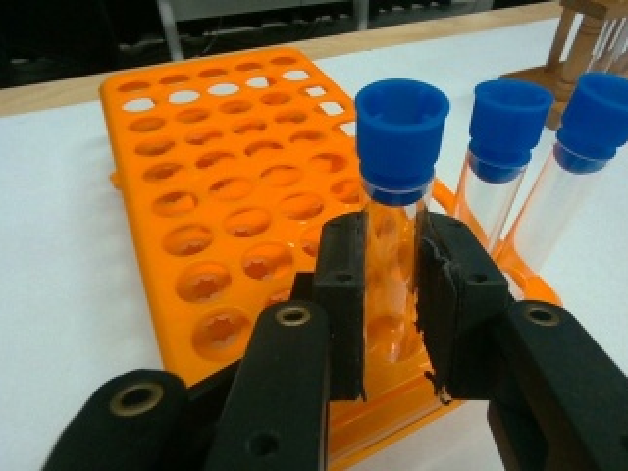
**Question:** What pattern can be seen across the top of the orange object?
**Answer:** It has a grid of round holes arranged in rows.

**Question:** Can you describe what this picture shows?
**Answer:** A black gripper holds a clear tube with a blue cap beside an orange rack on a white surface, with two more blue-capped tubes nearby and a wooden object in the background.

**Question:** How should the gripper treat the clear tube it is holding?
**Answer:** It should hold the tube gently but steadily and keep it upright, so it doesn't crack or slip.

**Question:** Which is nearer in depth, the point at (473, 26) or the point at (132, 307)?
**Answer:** the point at (132, 307)

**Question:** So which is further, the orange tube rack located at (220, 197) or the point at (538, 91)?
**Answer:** the orange tube rack located at (220, 197)

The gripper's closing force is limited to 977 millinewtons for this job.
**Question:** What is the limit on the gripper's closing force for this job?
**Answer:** The closing force is limited to 977 millinewtons.

